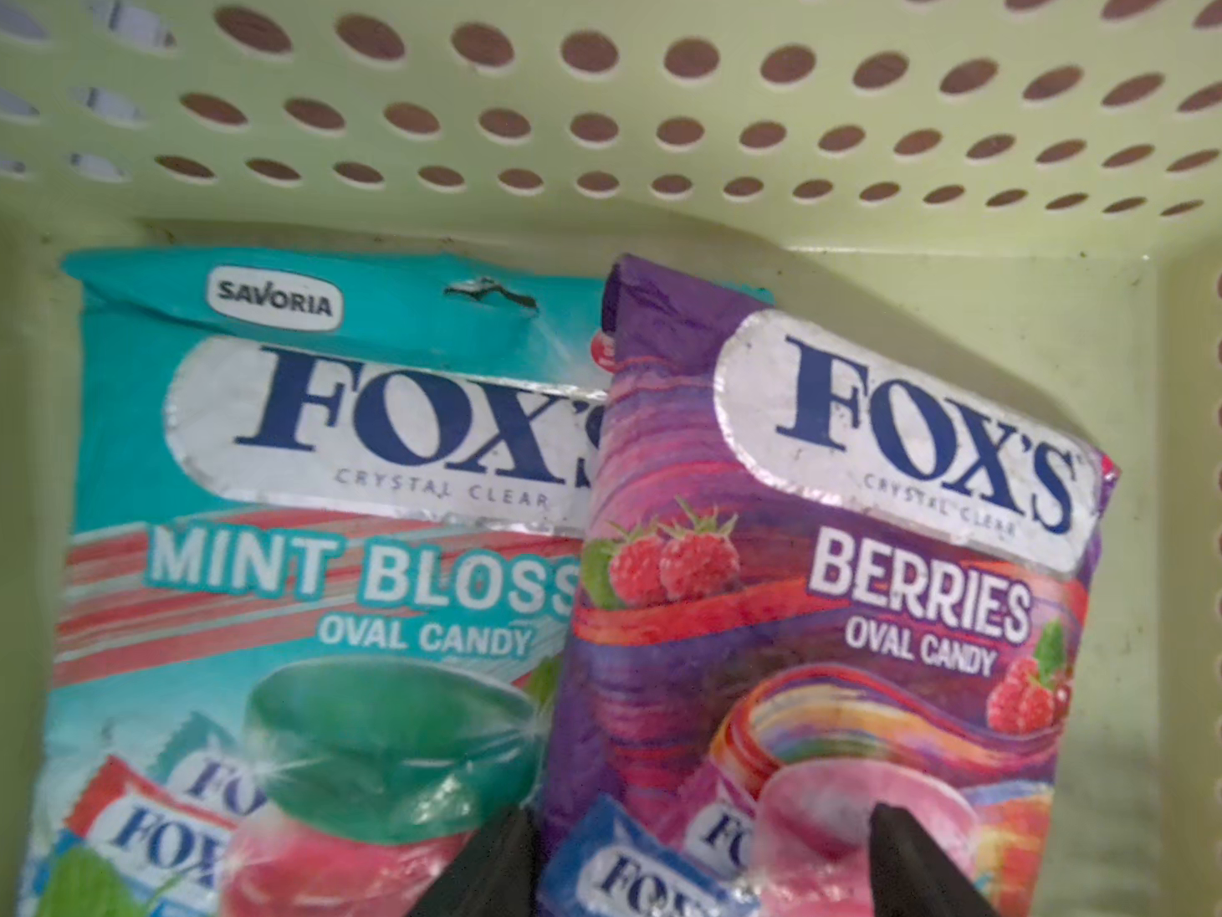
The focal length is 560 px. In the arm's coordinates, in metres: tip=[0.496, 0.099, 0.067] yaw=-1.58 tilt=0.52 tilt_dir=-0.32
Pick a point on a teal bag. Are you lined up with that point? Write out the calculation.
Teal bag: at (328, 562)
Where the gripper would land: (696, 806)
Error right in the picture ~ -0.063 m
Error up in the picture ~ 0.038 m
Picture right, in the arm's axes = (cos(yaw), sin(yaw)) = (cos(-1.58), sin(-1.58)) = (-0.009, -1.000)
Picture up, in the arm's axes = (-sin(yaw), cos(yaw)) = (1.000, -0.009)
Move = error right * picture right + error up * picture up = -0.063 * (-0.009, -1.000) + 0.038 * (1.000, -0.009) = (0.039, 0.063) m
New position = tip + move = (0.496, 0.099) + (0.039, 0.063) = (0.535, 0.162) m
Length of the move = sqrt(0.039**2 + 0.063**2) = 0.074 m
Lined up (within 0.02 m)? 0.074 >= 0.02, so no
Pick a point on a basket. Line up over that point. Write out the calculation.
Basket: at (760, 84)
Where the gripper would land: (696, 806)
Error right in the picture ~ 0.008 m
Error up in the picture ~ 0.107 m
Picture right, in the arm's axes = (cos(yaw), sin(yaw)) = (cos(-1.58), sin(-1.58)) = (-0.009, -1.000)
Picture up, in the arm's axes = (-sin(yaw), cos(yaw)) = (1.000, -0.009)
Move = error right * picture right + error up * picture up = 0.008 * (-0.009, -1.000) + 0.107 * (1.000, -0.009) = (0.107, -0.009) m
New position = tip + move = (0.496, 0.099) + (0.107, -0.009) = (0.603, 0.090) m
Length of the move = sqrt(0.107**2 + (-0.009)**2) = 0.107 m
Lined up already (within 0.02 m)? 0.107 >= 0.02, so no
